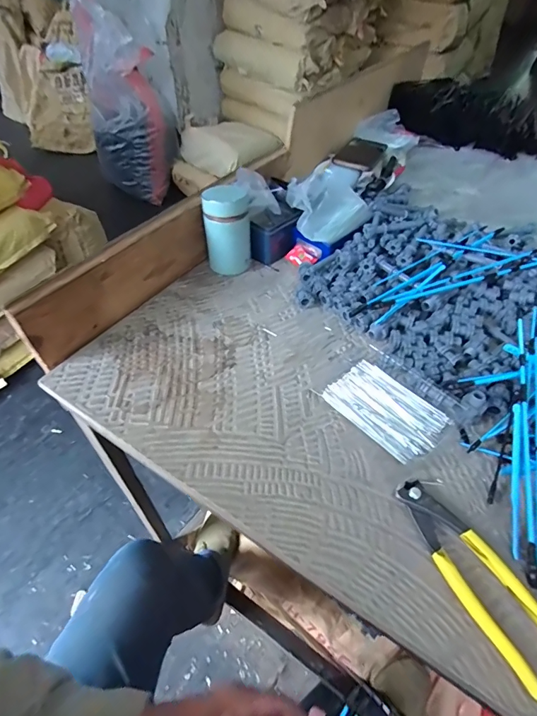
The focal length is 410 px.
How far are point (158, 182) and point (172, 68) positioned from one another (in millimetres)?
540

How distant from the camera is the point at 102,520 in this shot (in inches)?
43.77

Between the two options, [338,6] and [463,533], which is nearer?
[463,533]

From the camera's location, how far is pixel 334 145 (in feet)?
2.807

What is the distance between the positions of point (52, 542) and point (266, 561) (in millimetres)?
595

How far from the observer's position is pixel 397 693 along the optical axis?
0.714 metres

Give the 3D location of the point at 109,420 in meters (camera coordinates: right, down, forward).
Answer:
(-0.174, 0.068, 0.448)

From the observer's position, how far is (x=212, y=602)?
2.503 ft

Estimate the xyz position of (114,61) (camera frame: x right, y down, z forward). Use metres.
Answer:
(-0.668, -1.288, 1.784)

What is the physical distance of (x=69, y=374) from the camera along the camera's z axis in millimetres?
491

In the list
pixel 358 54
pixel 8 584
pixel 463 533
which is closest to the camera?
pixel 463 533

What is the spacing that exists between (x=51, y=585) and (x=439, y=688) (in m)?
0.885

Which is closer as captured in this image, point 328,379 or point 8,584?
point 328,379

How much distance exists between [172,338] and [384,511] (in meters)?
0.323

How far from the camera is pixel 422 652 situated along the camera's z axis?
0.310 metres

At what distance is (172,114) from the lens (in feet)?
6.747

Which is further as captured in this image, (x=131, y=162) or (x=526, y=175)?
(x=131, y=162)

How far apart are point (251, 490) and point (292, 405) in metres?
0.108

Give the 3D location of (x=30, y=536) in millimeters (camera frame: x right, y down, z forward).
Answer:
(-632, 474, 1091)

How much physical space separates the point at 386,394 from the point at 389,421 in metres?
0.034

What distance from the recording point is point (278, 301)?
0.583m

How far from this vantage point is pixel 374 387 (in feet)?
1.542

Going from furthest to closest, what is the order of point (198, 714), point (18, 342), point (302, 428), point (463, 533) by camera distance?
1. point (18, 342)
2. point (302, 428)
3. point (463, 533)
4. point (198, 714)
